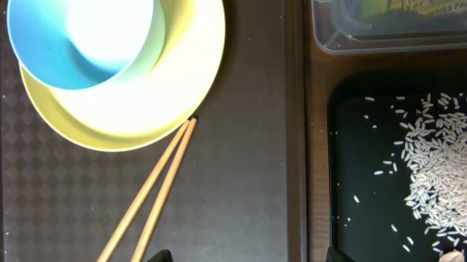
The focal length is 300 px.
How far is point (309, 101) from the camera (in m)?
0.235
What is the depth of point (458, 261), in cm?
21.4
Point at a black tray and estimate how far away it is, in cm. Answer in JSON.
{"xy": [360, 143], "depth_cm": 22.9}
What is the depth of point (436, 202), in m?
0.219
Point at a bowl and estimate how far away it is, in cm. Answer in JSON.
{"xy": [86, 42], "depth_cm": 26.8}
